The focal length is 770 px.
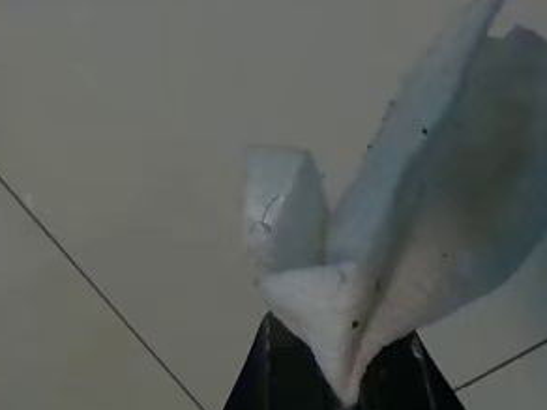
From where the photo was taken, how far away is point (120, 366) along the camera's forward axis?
0.842m

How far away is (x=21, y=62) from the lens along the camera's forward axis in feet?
2.576

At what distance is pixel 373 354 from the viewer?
0.264ft

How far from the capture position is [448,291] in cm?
8.8

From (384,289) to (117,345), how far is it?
790mm

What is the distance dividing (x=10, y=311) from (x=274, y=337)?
83.7cm

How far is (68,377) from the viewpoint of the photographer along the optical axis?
0.859 metres

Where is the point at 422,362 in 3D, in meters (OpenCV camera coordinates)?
(0.016, 0.017, 0.081)

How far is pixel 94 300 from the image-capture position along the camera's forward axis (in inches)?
32.70

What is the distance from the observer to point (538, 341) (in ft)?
2.264

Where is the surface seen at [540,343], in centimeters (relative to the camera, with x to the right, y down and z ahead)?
(24.0, 12.4, 69.1)

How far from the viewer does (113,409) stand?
855 mm

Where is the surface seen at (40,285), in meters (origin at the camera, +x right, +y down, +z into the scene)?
(-0.259, 0.089, 0.842)

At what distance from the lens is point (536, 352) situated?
2.281 ft
